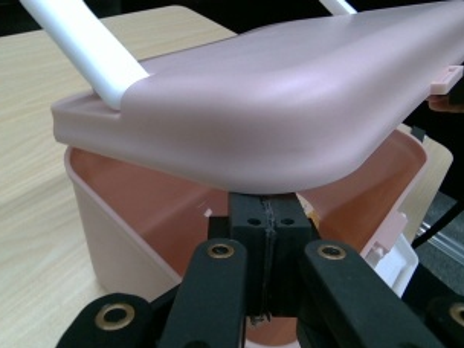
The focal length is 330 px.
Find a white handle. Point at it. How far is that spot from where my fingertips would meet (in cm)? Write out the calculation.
Where the fingertips would meet: pixel (257, 205), depth ≈ 11.4 cm
White handle: pixel (99, 57), depth ≈ 12.4 cm
Ahead = object depth − fingertip depth = 12.4 − 11.4 = 1.0 cm
Right of the fingertips ≈ -5.8 cm
Down from the fingertips ≈ -5.5 cm
Total distance = √(ahead² + right² + down²) = √(1.0² + (-5.8)² + (-5.5)²) = 8.1 cm
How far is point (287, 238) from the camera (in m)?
0.081
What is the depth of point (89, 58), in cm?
12.5
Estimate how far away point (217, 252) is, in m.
0.075
